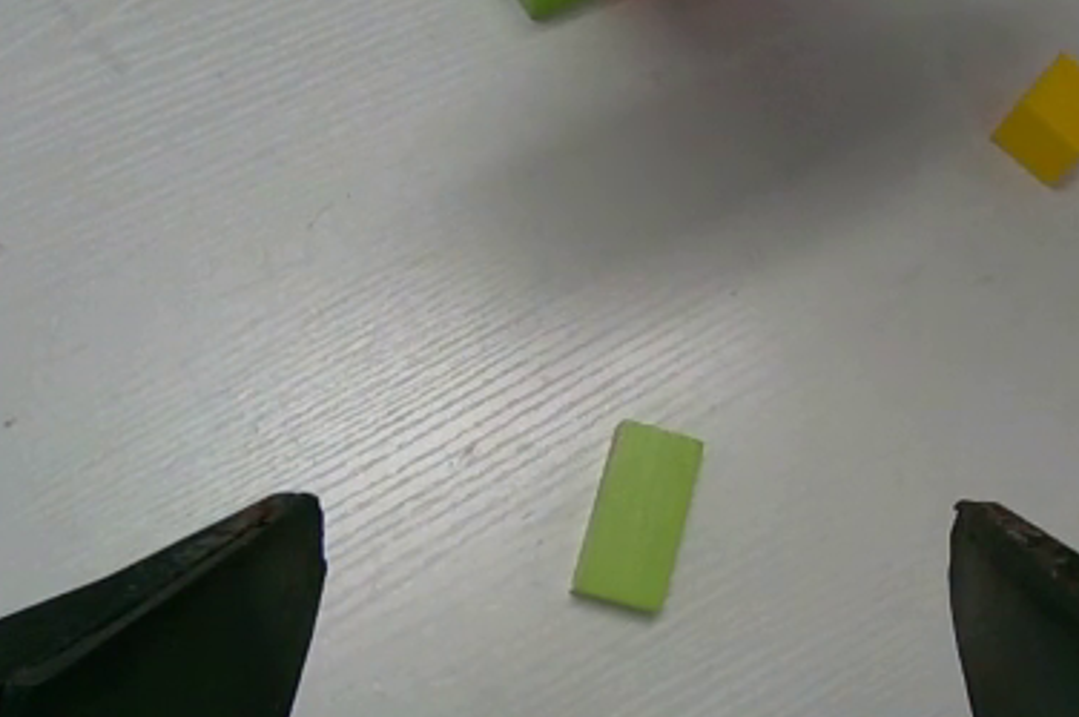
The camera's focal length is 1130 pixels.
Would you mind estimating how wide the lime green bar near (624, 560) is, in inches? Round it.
1
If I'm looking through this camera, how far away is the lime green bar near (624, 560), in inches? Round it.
12
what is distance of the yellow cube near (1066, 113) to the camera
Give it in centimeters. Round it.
35
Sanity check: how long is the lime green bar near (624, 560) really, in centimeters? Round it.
5
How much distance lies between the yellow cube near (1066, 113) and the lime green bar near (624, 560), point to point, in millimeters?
194
